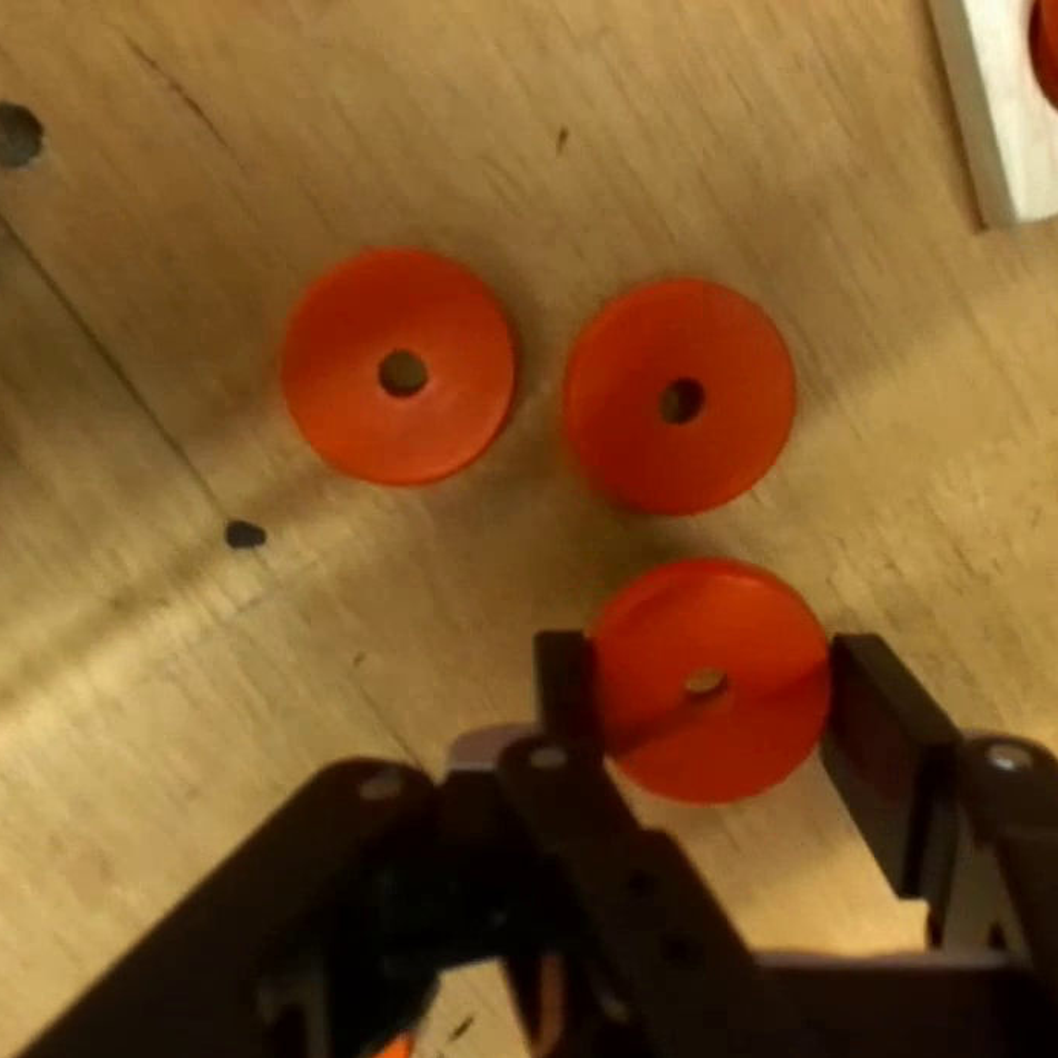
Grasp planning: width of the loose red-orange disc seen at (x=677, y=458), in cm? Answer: about 3.6 cm
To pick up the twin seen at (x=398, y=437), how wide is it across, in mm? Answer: about 36 mm
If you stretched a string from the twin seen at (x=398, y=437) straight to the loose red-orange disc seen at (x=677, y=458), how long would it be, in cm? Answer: about 4.3 cm
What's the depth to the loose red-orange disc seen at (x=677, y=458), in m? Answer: about 0.176 m
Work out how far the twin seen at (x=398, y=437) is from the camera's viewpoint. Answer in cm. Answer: about 17.3 cm
